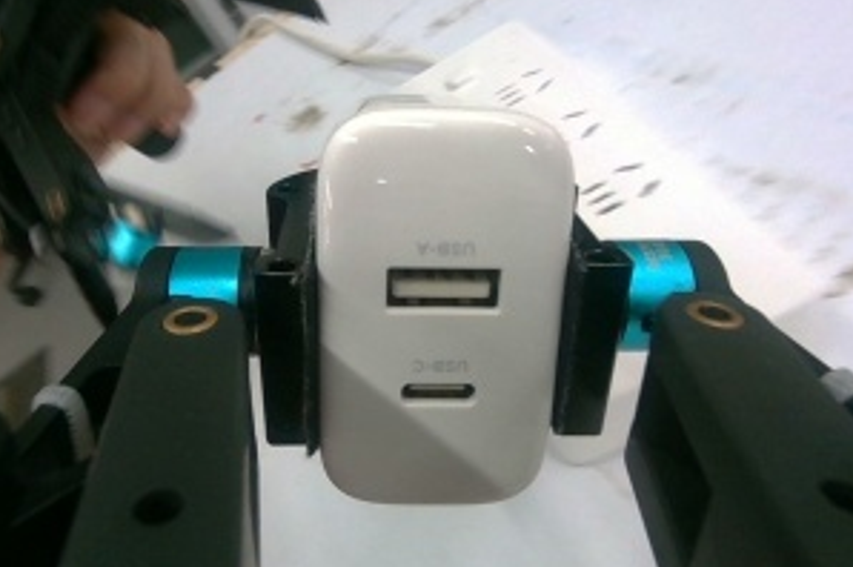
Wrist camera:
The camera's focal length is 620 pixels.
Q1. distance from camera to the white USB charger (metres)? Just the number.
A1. 0.09

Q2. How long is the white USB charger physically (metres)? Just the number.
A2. 0.06

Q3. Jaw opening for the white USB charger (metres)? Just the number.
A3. 0.03

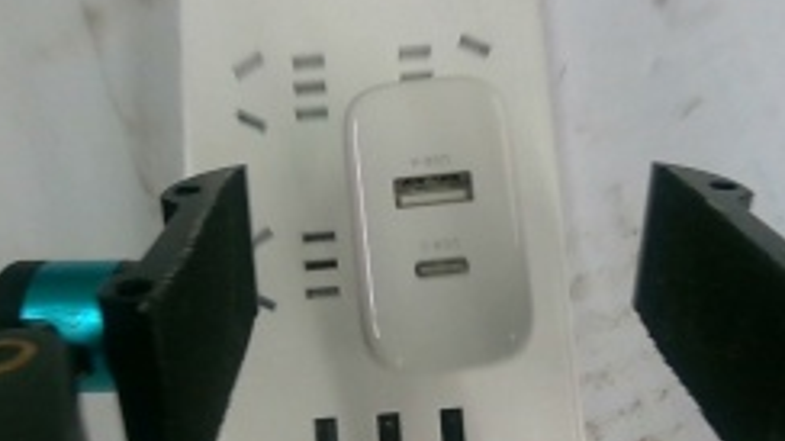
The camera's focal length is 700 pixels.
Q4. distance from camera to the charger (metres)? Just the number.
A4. 0.16

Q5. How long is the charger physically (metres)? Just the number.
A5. 0.07

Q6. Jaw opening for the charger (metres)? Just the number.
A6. 0.04

